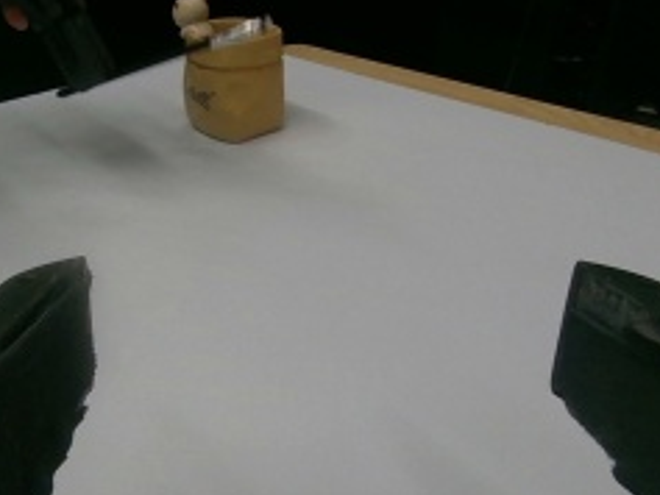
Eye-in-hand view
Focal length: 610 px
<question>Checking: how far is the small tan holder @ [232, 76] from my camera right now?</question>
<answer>43.7 centimetres</answer>
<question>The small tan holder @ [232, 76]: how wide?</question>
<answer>7.5 centimetres</answer>
